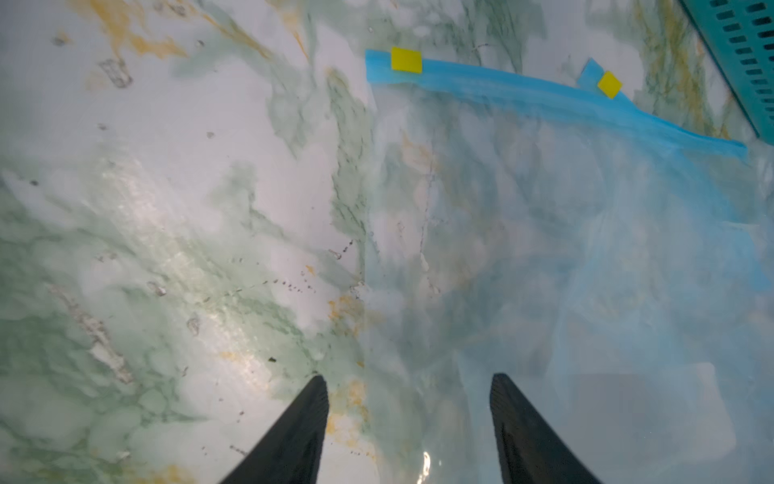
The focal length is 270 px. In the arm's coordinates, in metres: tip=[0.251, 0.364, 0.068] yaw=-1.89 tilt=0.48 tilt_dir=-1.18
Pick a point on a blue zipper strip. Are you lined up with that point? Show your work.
Blue zipper strip: at (479, 84)
Where the gripper would land: (365, 321)
Offset right in the picture ≈ 0.062 m
Offset up in the picture ≈ 0.117 m
Picture right, in the arm's axes = (cos(yaw), sin(yaw)) = (cos(-1.89), sin(-1.89)) = (-0.314, -0.949)
Picture up, in the arm's axes = (-sin(yaw), cos(yaw)) = (0.949, -0.314)
Move = offset right × picture right + offset up × picture up = 0.062 × (-0.314, -0.949) + 0.117 × (0.949, -0.314) = (0.092, -0.096) m
Target = tip + move = (0.251, 0.364) + (0.092, -0.096) = (0.343, 0.268) m
Distance to move = √(0.092² + (-0.096)²) = 0.133 m
Lined up (within 0.02 m)? 0.133 ≥ 0.02, so no
